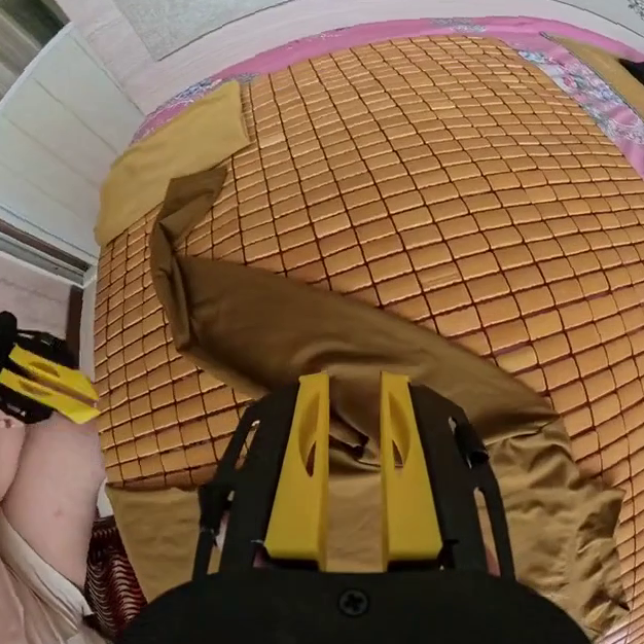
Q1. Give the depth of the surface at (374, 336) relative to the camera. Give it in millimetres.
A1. 283 mm

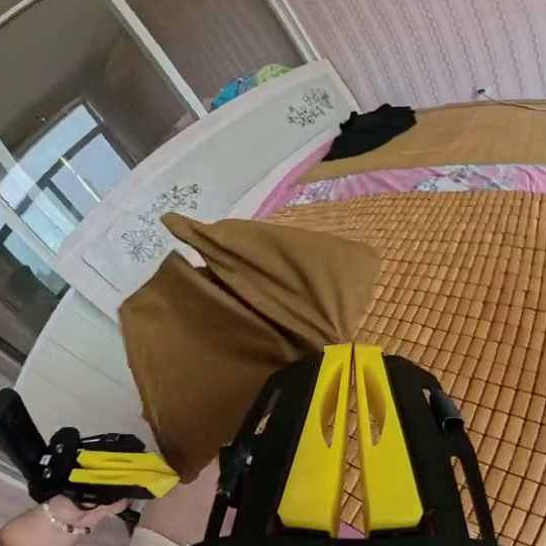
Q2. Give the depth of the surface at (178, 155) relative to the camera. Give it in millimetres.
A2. 1372 mm

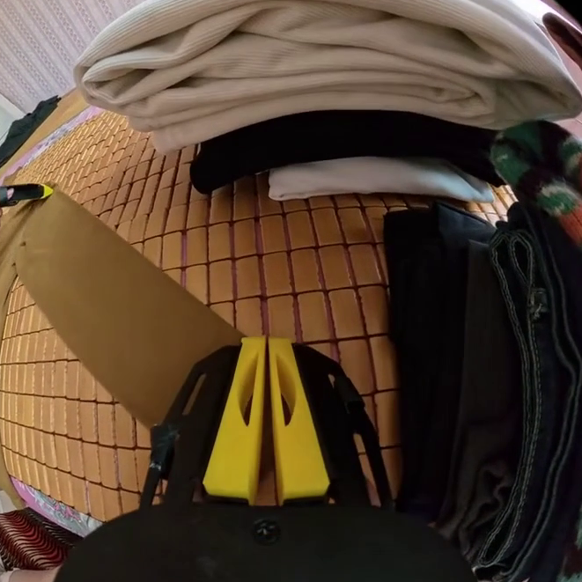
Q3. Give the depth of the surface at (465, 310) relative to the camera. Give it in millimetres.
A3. 139 mm

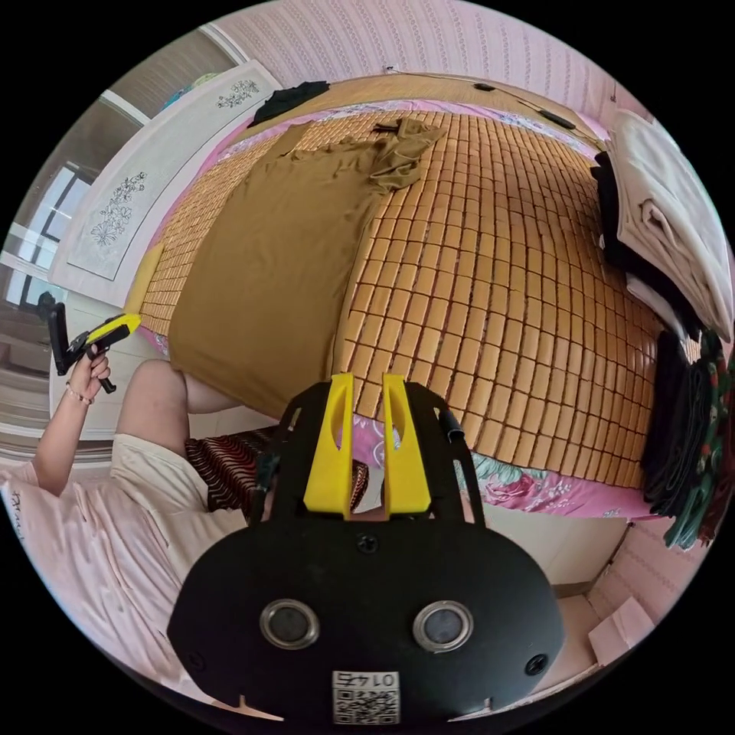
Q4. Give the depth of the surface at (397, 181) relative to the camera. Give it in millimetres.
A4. 296 mm

